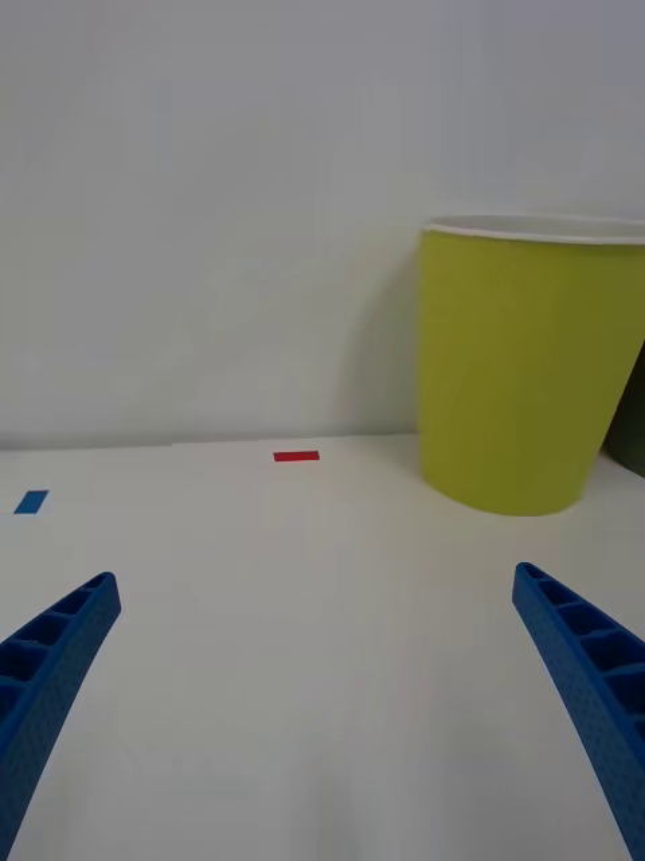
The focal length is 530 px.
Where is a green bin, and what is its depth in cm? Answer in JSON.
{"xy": [526, 370], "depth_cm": 39.0}
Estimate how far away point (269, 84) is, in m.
0.445
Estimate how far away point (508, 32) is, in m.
0.452
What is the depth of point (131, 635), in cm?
33.2
